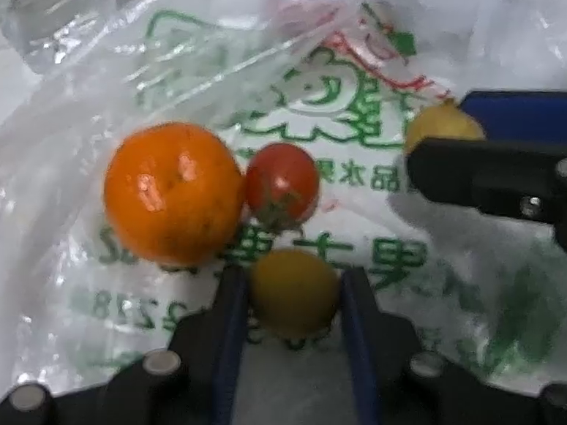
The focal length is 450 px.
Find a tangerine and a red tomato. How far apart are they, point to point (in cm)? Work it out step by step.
Tangerine: at (174, 194), depth ~ 12.1 cm
Red tomato: at (282, 183), depth ~ 14.0 cm
Gap in the image plane ~ 3.0 cm
Depth gap = 14.0 - 12.1 = 1.9 cm
Total distance = sqrt(gap in the image plane**2 + depth gap**2) = sqrt(3.0**2 + 1.9**2) = 3.6 cm
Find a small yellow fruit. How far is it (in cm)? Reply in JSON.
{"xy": [295, 307], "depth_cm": 11.1}
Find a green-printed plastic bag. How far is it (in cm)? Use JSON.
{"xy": [178, 62], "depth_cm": 16.5}
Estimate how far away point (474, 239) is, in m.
0.150
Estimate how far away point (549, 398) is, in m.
0.064
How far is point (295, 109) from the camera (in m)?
0.189
